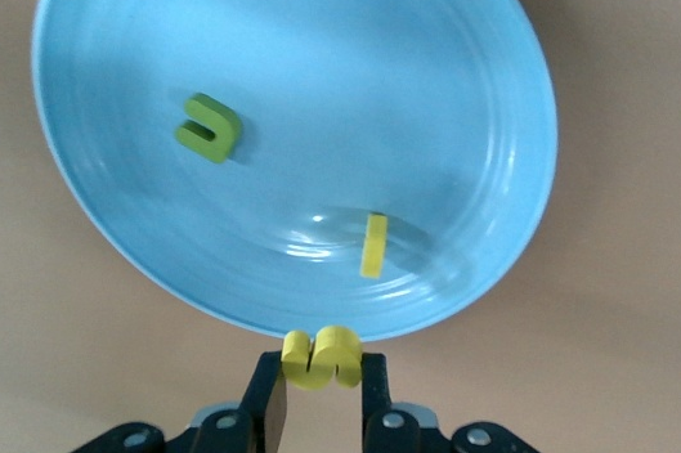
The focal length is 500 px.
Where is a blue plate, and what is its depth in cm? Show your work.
Location: (327, 7)
Opposite edges: (39, 109), (554, 109)
Apparent size = 554 - 39 = 515 px
Actual size ≈ 18.9 cm
Distance from the camera = focal length * actual size / apparent size = 500 * 18.9 / 515 = 18.3 cm
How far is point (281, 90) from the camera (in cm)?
19.6
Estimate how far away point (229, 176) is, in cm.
22.0
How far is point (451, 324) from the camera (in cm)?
25.5
